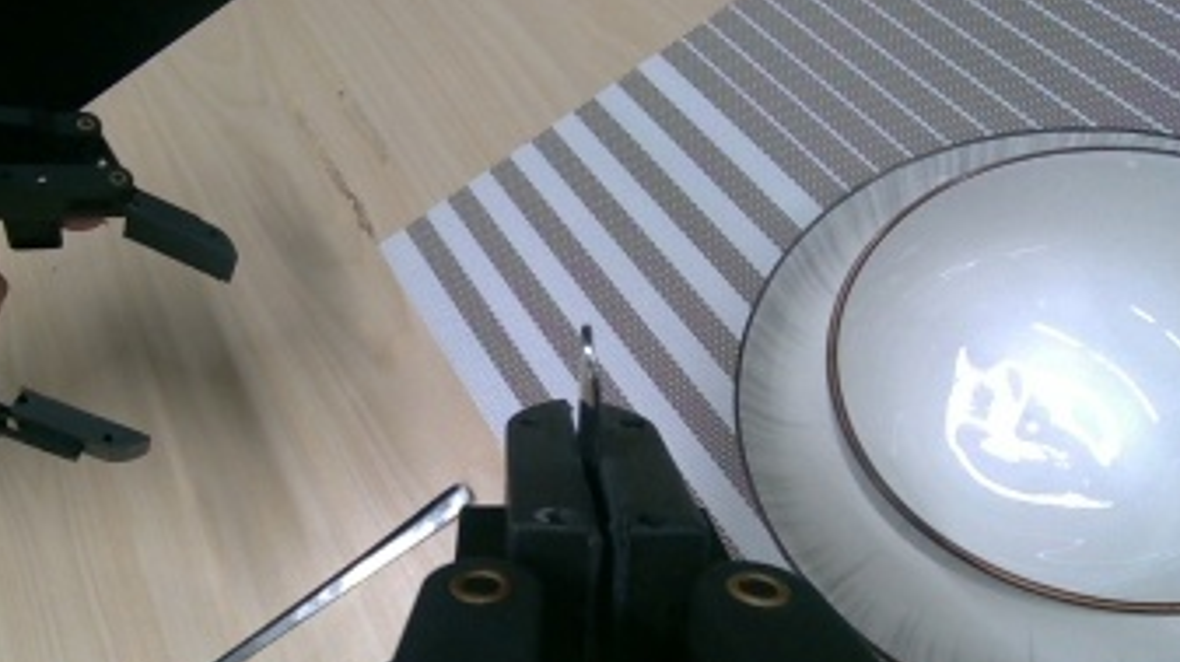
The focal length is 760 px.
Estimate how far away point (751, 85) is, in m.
0.314
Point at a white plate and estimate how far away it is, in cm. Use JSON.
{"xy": [985, 639], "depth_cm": 21.3}
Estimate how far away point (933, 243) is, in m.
0.202
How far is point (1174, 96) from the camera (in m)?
0.262
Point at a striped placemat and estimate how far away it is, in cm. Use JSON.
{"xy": [625, 232], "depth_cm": 30.7}
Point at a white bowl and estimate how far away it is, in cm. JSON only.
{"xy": [1034, 341], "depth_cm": 21.4}
